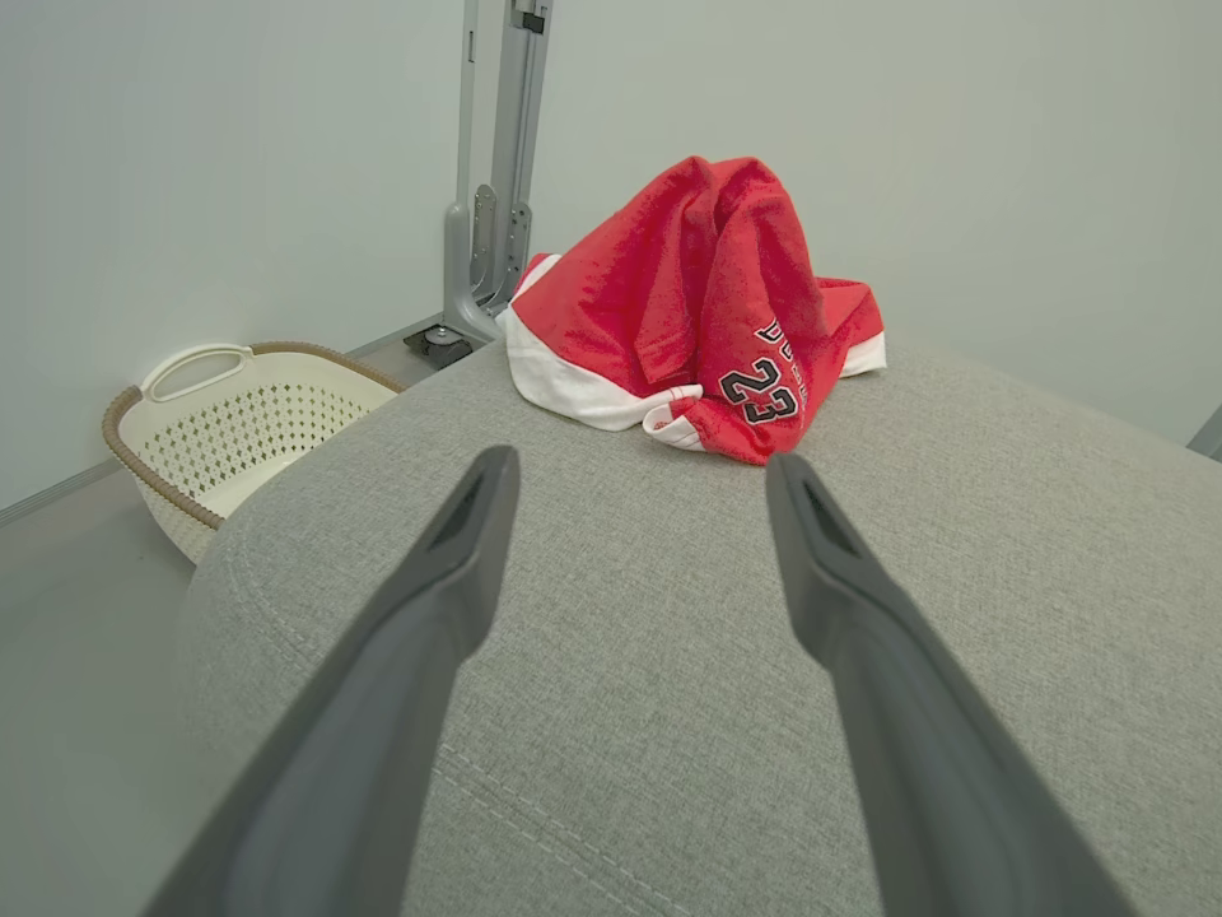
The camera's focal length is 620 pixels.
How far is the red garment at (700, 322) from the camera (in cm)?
31.0
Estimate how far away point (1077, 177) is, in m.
0.642
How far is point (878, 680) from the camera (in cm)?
7.0
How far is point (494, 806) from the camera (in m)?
0.196
